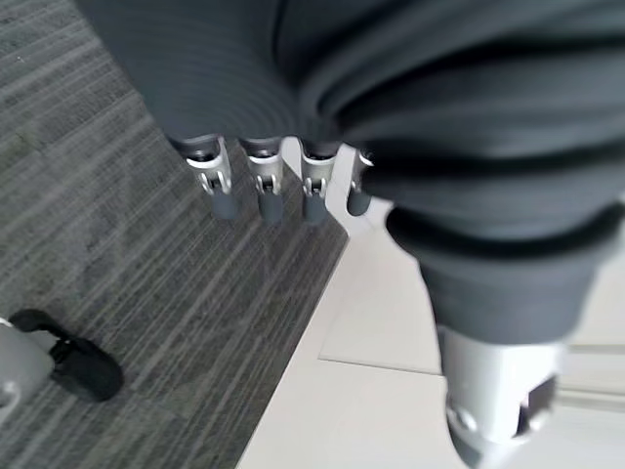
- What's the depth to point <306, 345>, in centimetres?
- 72.4 centimetres
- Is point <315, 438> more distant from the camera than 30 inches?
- nope
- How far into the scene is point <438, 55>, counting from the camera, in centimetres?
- 4.4 centimetres
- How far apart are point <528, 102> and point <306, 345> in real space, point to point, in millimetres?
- 727 millimetres
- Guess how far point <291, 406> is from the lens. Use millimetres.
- 617 millimetres
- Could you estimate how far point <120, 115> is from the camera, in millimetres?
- 580 millimetres
